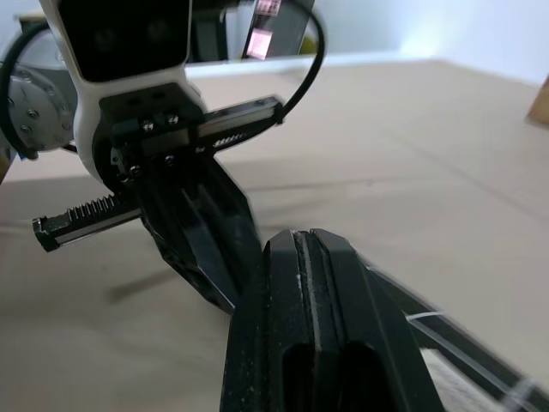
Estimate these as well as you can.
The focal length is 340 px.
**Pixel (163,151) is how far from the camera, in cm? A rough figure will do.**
Somewhere near 15 centimeters.

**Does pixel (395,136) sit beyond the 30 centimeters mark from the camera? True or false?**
true

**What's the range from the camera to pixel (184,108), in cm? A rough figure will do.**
Its depth is about 15 centimeters.

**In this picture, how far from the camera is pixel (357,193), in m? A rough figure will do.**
Roughly 0.29 meters.

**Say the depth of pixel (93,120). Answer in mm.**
Looks like 145 millimeters.

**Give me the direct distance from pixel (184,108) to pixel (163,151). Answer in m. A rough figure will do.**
I get 0.02 meters.

